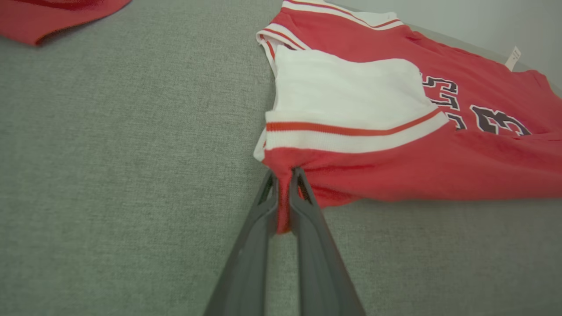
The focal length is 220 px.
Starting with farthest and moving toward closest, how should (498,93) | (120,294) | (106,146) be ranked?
(498,93) > (106,146) > (120,294)

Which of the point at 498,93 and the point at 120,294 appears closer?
the point at 120,294

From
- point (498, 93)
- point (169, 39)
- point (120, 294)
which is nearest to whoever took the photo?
point (120, 294)

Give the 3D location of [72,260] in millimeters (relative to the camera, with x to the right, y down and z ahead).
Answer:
(-99, 53, 97)

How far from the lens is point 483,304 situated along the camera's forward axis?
12.6 centimetres

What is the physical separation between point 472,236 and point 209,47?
0.247 meters

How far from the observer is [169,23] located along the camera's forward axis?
0.616ft

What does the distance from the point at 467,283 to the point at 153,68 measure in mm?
259

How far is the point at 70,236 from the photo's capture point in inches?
3.97

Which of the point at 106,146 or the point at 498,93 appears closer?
the point at 106,146

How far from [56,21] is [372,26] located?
0.961 feet

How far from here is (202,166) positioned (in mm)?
128

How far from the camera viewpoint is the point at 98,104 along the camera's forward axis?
0.132 metres

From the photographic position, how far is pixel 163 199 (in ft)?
0.381

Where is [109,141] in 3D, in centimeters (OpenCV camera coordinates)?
(-9.9, -0.5, 12.3)

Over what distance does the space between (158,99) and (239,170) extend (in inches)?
2.90

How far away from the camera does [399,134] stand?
147mm

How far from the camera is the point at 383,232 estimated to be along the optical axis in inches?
5.27

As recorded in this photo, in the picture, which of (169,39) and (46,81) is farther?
(169,39)

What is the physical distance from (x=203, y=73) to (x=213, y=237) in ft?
0.386

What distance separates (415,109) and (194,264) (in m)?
0.181

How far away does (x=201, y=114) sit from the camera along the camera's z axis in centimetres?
14.4

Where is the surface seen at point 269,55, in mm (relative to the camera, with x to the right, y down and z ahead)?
(-8, -81, 185)
